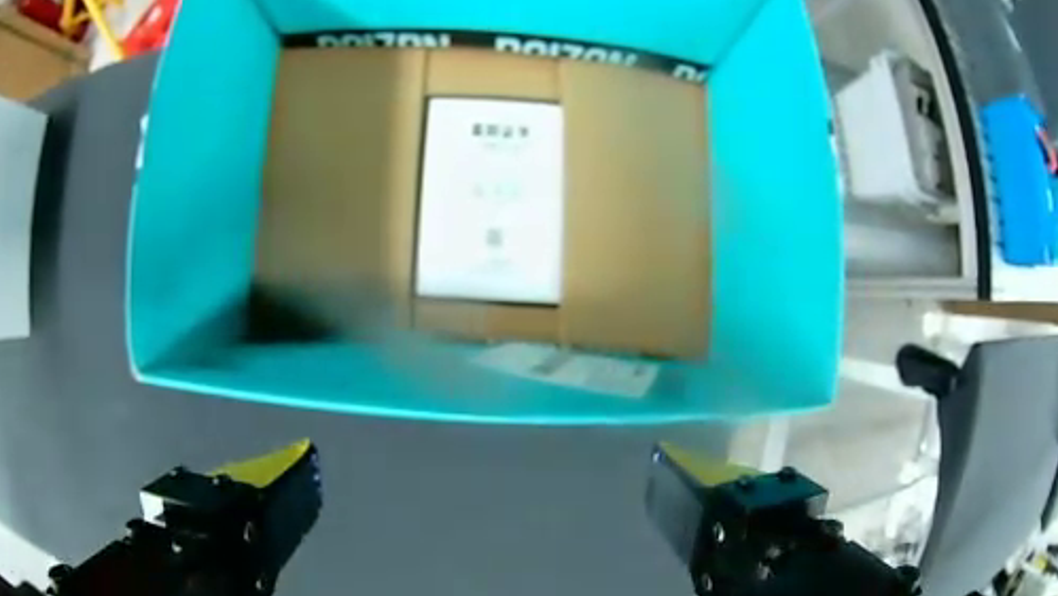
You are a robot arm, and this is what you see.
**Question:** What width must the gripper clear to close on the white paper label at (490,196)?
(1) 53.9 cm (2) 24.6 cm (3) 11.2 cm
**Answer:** 3

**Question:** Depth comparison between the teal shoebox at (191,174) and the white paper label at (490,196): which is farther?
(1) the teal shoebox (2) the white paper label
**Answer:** 2

